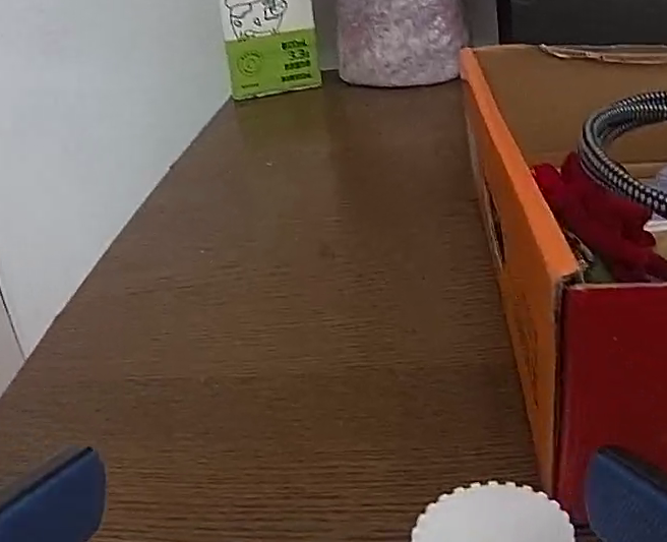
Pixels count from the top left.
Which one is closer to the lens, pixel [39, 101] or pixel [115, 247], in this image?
pixel [115, 247]
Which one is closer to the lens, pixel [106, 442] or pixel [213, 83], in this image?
pixel [106, 442]
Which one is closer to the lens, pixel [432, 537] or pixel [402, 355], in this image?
pixel [432, 537]
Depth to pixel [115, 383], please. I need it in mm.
266 mm
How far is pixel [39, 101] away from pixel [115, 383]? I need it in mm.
558 mm
